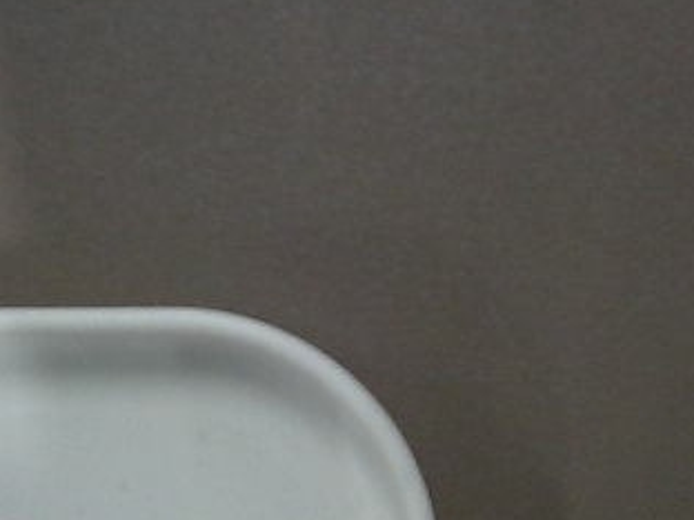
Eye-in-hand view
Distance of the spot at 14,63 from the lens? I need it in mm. approx. 144 millimeters
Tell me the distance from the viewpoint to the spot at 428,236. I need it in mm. approx. 144 millimeters
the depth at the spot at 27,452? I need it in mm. approx. 146 millimeters
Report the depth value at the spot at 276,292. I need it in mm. approx. 145 millimeters
